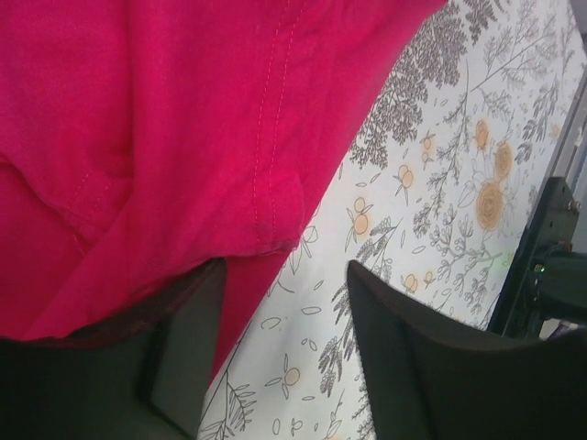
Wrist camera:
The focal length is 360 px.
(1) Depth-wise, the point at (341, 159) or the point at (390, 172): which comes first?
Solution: point at (341, 159)
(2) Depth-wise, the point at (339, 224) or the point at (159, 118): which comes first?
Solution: point at (159, 118)
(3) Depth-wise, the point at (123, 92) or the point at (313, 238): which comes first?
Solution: point at (123, 92)
